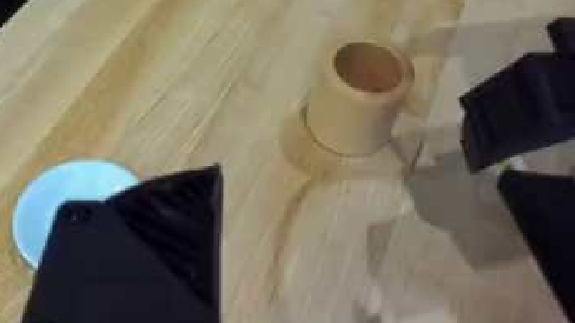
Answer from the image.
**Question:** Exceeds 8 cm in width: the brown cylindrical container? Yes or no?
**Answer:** no

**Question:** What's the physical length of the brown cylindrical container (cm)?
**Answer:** roughly 7.6 cm

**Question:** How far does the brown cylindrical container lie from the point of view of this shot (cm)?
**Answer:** roughly 40.9 cm

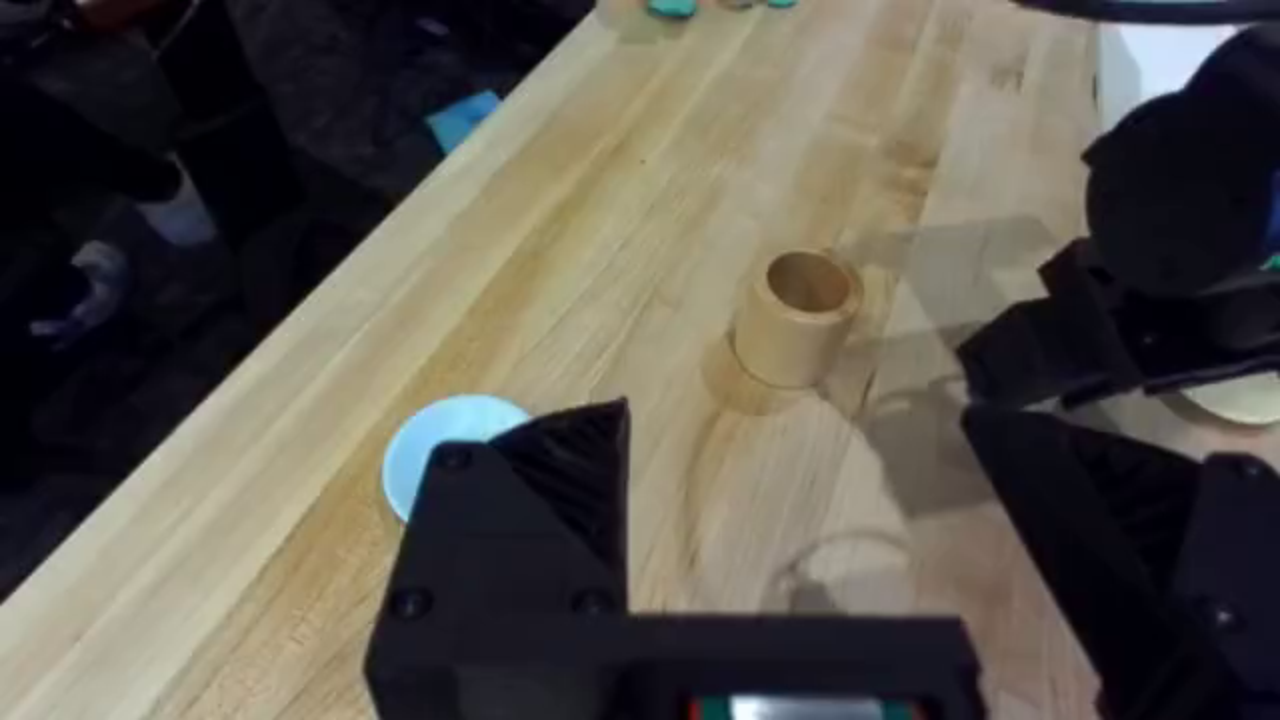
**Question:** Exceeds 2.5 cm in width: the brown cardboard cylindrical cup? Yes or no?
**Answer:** yes

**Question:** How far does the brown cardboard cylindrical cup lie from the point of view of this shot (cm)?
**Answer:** roughly 37.3 cm

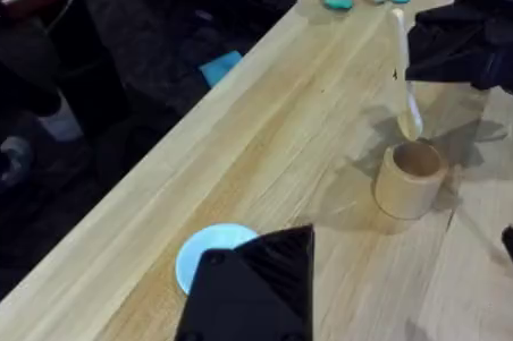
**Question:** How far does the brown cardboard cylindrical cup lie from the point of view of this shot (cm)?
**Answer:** roughly 38.2 cm

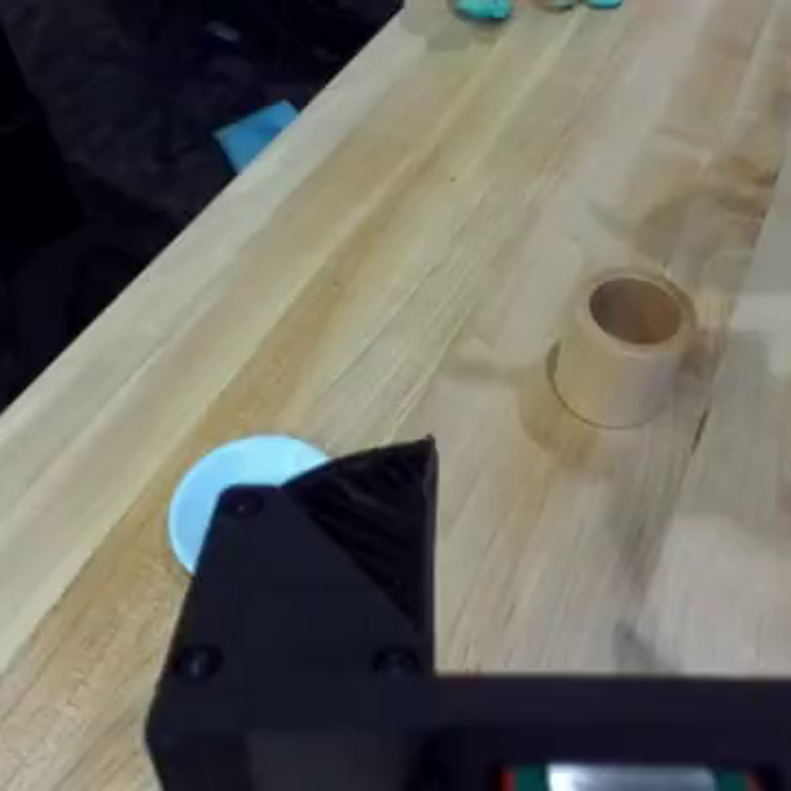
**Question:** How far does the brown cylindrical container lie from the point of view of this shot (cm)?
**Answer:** roughly 38.2 cm

